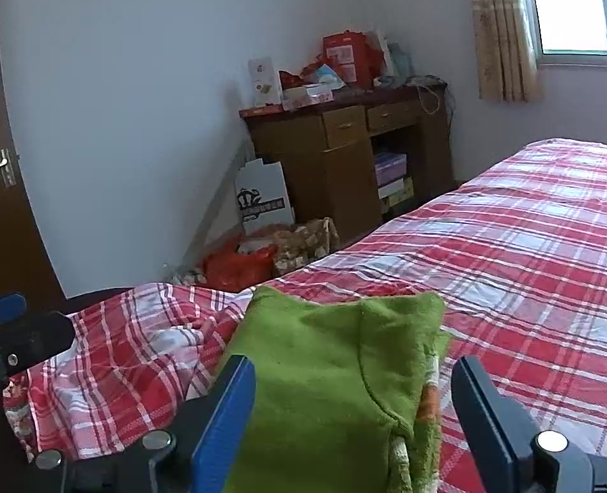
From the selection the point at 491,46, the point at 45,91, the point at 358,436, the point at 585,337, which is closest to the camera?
the point at 358,436

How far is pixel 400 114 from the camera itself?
2.020 metres

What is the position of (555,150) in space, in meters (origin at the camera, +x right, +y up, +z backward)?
(0.798, 0.321, -1.046)

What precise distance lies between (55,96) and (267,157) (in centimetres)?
113.3

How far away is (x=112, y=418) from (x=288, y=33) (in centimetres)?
227.0

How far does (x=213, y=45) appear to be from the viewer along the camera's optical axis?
183.8 centimetres

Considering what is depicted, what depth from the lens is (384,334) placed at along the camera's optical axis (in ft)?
1.108

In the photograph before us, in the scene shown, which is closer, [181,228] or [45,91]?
[45,91]

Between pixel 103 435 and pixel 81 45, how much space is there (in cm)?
175.9

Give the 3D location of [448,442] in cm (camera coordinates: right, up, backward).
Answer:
(11.0, -15.4, -26.5)

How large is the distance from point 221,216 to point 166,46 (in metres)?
0.939

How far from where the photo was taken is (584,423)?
0.236 m

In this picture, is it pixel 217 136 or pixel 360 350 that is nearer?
pixel 360 350

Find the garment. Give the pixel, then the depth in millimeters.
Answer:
[328, 426], 264 millimeters

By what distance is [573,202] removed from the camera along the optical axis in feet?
2.116

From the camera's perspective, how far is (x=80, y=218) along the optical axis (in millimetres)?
1577

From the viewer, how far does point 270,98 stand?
6.260ft

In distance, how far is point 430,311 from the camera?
0.337 metres
